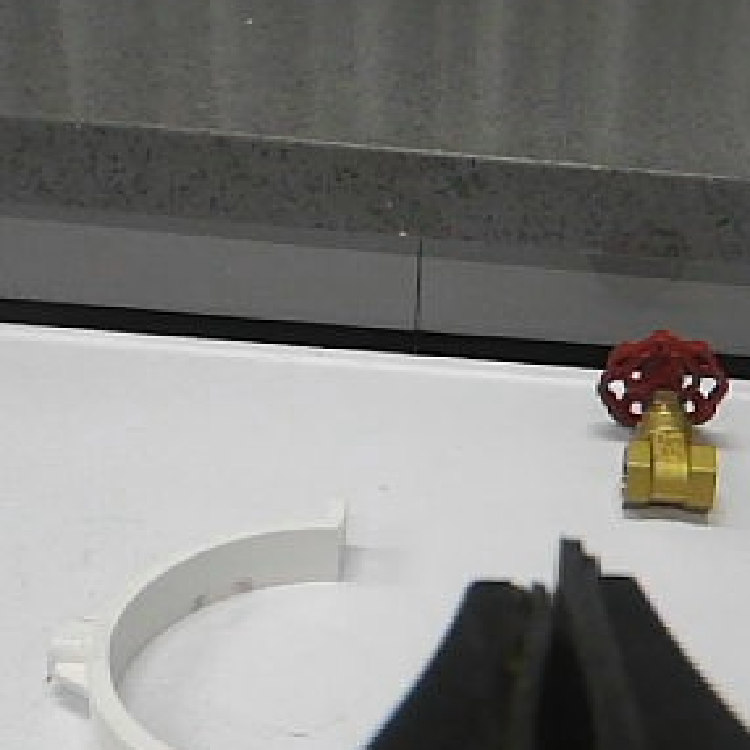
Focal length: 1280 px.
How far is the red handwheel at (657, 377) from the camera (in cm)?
52.0
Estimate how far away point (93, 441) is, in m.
0.50
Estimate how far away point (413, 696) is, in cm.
9.7
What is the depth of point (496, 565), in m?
0.45
